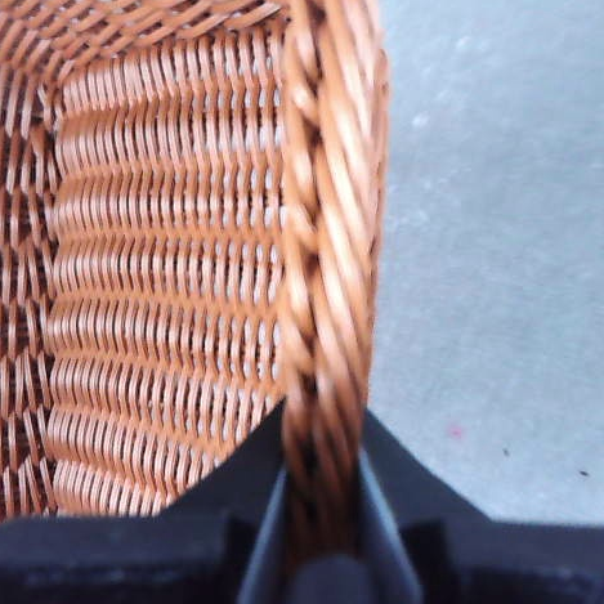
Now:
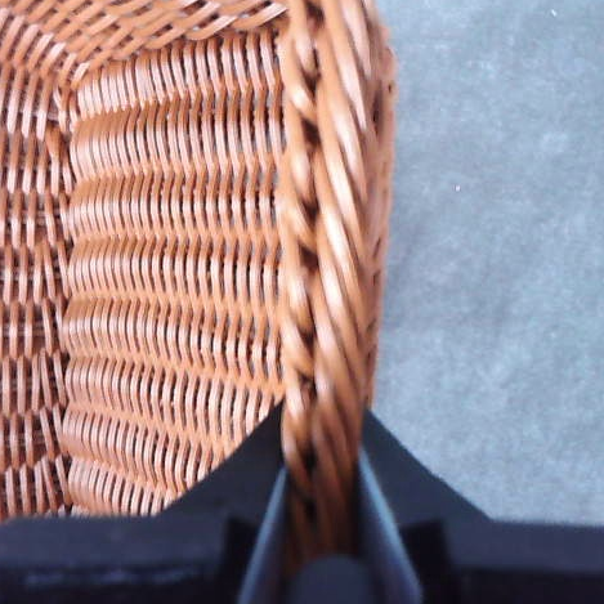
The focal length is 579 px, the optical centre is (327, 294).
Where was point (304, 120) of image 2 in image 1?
moved
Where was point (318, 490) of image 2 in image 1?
moved
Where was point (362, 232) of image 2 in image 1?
moved
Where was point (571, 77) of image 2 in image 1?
hidden
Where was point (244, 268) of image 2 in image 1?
moved
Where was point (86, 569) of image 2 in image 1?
on the gripper
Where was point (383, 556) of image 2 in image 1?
on the gripper
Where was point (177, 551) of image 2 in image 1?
on the gripper
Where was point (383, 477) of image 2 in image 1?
on the gripper
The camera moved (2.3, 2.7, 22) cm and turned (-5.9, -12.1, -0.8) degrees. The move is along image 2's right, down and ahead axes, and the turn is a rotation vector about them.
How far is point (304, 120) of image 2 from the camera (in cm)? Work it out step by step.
Same point in image 1: it moved, so can't triangulate
Estimated depth ≈ 9.2 cm
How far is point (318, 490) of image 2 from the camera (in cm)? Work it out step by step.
Same point in image 1: it moved, so can't triangulate
Estimated depth ≈ 9.1 cm
